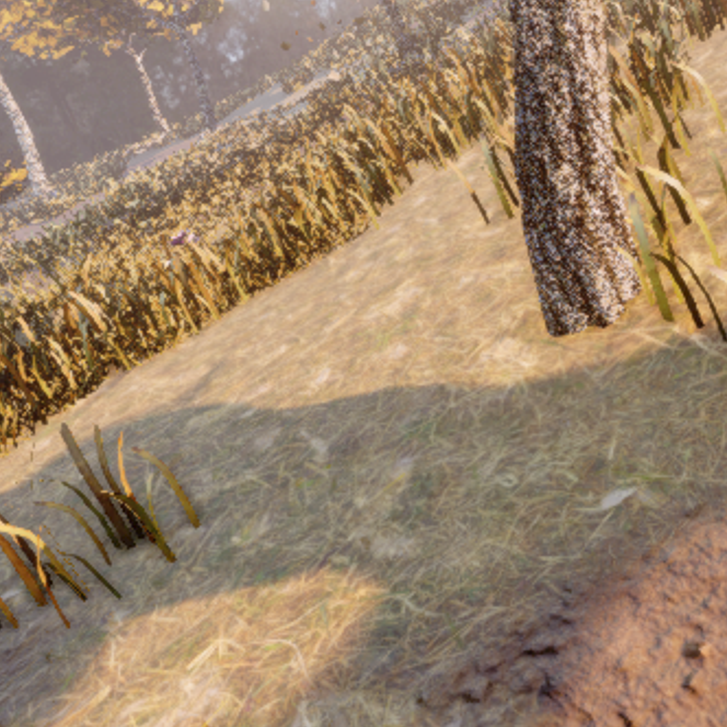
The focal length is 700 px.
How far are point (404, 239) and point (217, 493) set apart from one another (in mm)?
5073

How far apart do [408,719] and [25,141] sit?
2529 inches

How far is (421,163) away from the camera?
13594 mm

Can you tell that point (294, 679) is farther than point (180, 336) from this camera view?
No

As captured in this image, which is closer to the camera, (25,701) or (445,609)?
(445,609)

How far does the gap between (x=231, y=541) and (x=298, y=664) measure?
5.32 feet

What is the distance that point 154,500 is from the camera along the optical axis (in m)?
6.76

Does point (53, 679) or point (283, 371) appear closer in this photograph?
point (53, 679)

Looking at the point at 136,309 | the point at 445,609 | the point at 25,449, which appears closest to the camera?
the point at 445,609

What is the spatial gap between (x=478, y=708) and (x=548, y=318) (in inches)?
129

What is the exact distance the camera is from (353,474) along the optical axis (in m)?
5.59

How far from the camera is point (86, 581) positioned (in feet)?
19.6

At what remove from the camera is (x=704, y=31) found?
1121 cm

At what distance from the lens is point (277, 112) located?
39.3 meters

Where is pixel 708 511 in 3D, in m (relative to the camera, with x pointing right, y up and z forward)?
(1.81, -0.76, 3.60)

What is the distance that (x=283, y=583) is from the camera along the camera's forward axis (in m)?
4.82

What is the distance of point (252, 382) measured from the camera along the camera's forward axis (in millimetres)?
8264

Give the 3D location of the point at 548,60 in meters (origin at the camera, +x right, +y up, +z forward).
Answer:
(1.35, 2.21, 4.78)

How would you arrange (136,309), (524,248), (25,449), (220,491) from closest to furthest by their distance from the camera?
(220,491) → (524,248) → (25,449) → (136,309)

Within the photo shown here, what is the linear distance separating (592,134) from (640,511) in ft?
8.93

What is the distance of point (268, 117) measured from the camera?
40889 millimetres

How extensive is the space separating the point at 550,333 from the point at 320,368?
8.99ft

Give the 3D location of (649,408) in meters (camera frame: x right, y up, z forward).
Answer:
(1.88, -0.28, 4.48)
